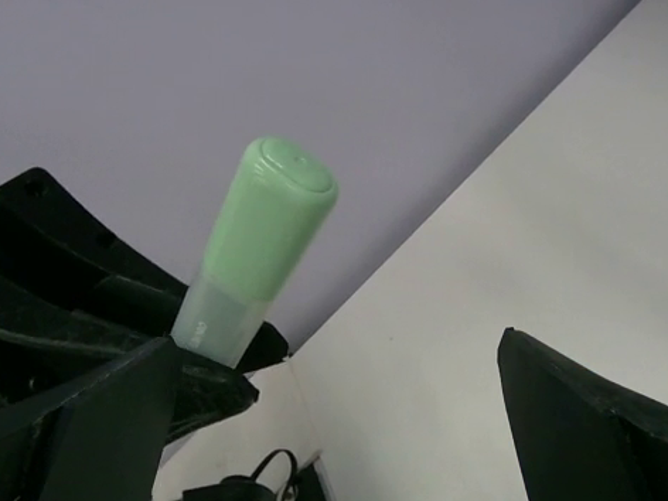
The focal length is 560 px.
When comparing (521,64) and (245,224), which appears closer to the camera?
(245,224)

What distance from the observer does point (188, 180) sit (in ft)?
1.95

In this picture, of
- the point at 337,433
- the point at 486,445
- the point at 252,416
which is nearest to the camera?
the point at 486,445

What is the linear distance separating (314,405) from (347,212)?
0.741ft

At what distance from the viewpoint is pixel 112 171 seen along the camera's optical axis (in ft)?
1.86

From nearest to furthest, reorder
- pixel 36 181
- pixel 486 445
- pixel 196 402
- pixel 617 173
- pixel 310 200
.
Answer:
pixel 310 200 < pixel 196 402 < pixel 36 181 < pixel 486 445 < pixel 617 173

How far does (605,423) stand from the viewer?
0.08 meters

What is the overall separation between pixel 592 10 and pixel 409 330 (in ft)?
1.38

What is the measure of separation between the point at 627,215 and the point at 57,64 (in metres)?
0.52

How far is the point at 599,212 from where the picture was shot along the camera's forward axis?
0.49 metres

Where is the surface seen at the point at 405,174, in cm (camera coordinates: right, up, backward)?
(8.5, 9.0, -66.6)

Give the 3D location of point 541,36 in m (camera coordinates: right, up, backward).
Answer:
(0.234, 0.242, -0.627)

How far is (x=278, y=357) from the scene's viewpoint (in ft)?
0.59

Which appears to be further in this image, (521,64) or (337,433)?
(521,64)

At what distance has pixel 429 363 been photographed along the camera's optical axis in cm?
53.2

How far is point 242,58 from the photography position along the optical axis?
0.55 meters

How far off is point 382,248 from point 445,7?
11.20 inches

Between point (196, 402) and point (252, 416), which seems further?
point (252, 416)

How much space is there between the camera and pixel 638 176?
1.589 feet

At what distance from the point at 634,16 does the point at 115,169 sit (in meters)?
0.57

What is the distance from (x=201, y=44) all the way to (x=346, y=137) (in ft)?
0.58

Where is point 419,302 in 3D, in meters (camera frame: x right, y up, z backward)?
(0.091, -0.055, -0.589)

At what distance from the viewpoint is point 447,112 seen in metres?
0.64
